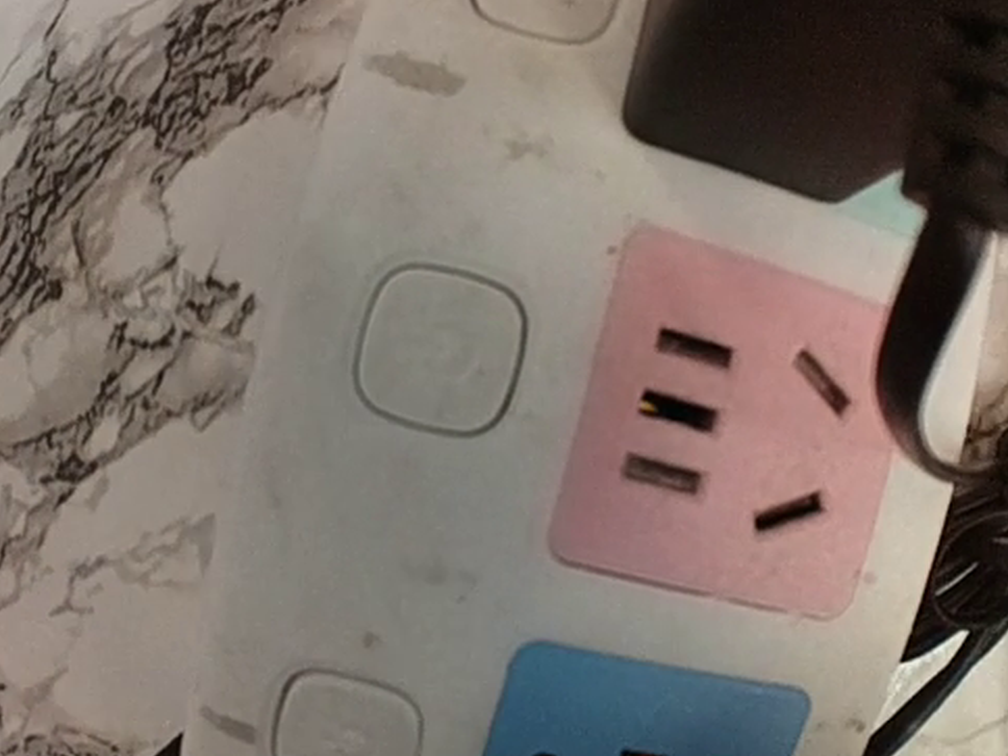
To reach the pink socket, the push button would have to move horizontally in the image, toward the right.
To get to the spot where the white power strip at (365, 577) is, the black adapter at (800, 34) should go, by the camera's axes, 4 cm to the left, 4 cm down and 2 cm forward.
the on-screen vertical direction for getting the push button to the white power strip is down
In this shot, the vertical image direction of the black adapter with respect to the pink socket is up.
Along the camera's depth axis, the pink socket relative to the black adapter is farther.
